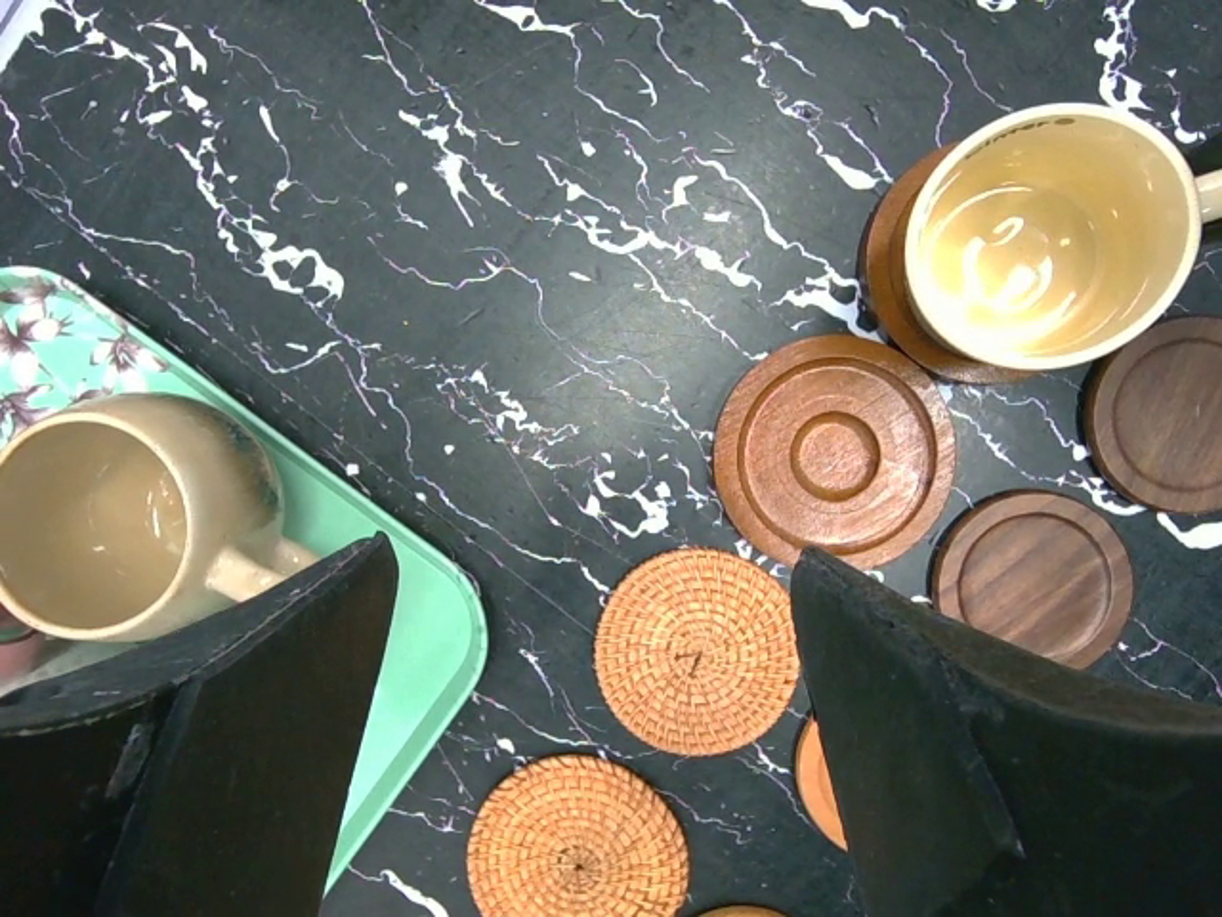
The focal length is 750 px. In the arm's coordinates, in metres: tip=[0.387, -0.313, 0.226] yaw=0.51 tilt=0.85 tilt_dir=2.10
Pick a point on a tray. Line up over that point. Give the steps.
Tray: at (69, 352)
Spot straight below the gripper: (606, 493)
Offset right in the image ~ -0.264 m
Offset up in the image ~ 0.067 m
Image right, in the arm's axes = (cos(yaw), sin(yaw)) = (cos(0.51), sin(0.51)) = (0.873, 0.488)
Image up, in the arm's axes = (-sin(yaw), cos(yaw)) = (-0.488, 0.873)
Move = offset right * image right + offset up * image up = -0.264 * (0.873, 0.488) + 0.067 * (-0.488, 0.873) = (-0.263, -0.070) m
Goal = tip + move = (0.387, -0.313) + (-0.263, -0.070) = (0.124, -0.383) m
Distance to move = sqrt((-0.263)**2 + (-0.070)**2) = 0.272 m
Lined up already (within 0.02 m)? 0.272 >= 0.02, so no
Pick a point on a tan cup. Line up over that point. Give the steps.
Tan cup: at (142, 501)
Spot straight below the gripper: (606, 493)
Offset right in the image ~ -0.215 m
Offset up in the image ~ -0.003 m
Image right, in the arm's axes = (cos(yaw), sin(yaw)) = (cos(0.51), sin(0.51)) = (0.873, 0.488)
Image up, in the arm's axes = (-sin(yaw), cos(yaw)) = (-0.488, 0.873)
Move = offset right * image right + offset up * image up = -0.215 * (0.873, 0.488) + (-0.003) * (-0.488, 0.873) = (-0.186, -0.108) m
Goal = tip + move = (0.387, -0.313) + (-0.186, -0.108) = (0.201, -0.421) m
Distance to move = sqrt((-0.186)**2 + (-0.108)**2) = 0.215 m
Lined up already (within 0.02 m)? 0.215 >= 0.02, so no
